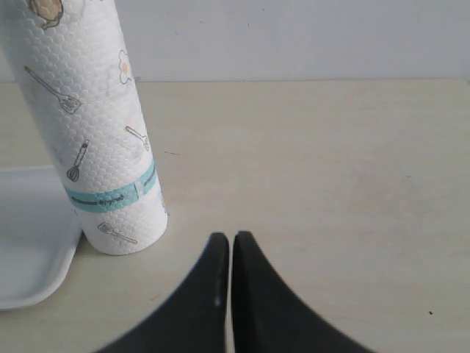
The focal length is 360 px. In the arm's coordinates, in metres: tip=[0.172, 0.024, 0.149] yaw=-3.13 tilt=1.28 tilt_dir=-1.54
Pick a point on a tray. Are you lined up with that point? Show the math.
Tray: pixel (40, 229)
Going straight down, the gripper lands: below the picture
Offset right in the picture ≈ -0.207 m
Offset up in the picture ≈ 0.181 m
Picture right, in the arm's axes = (cos(yaw), sin(yaw)) = (cos(-3.13), sin(-3.13)) = (-1.000, -0.012)
Picture up, in the arm's axes = (-sin(yaw), cos(yaw)) = (0.012, -1.000)
Move = offset right × picture right + offset up × picture up = -0.207 × (-1.000, -0.012) + 0.181 × (0.012, -1.000) = (0.209, -0.179) m
New position = tip + move = (0.172, 0.024) + (0.209, -0.179) = (0.381, -0.155) m
Length of the move = √(0.209² + (-0.179)²) = 0.275 m
Lined up (within 0.02 m)? 0.275 ≥ 0.02, so no
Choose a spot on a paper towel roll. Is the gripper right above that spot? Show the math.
Paper towel roll: pixel (64, 45)
Going straight down, the gripper lands: below the picture
Offset right in the picture ≈ -0.104 m
Offset up in the picture ≈ 0.151 m
Picture right, in the arm's axes = (cos(yaw), sin(yaw)) = (cos(-3.13), sin(-3.13)) = (-1.000, -0.012)
Picture up, in the arm's axes = (-sin(yaw), cos(yaw)) = (0.012, -1.000)
Move = offset right × picture right + offset up × picture up = -0.104 × (-1.000, -0.012) + 0.151 × (0.012, -1.000) = (0.106, -0.150) m
New position = tip + move = (0.172, 0.024) + (0.106, -0.150) = (0.278, -0.126) m
Length of the move = √(0.106² + (-0.150)²) = 0.184 m
Lined up (within 0.02 m)? 0.184 ≥ 0.02, so no
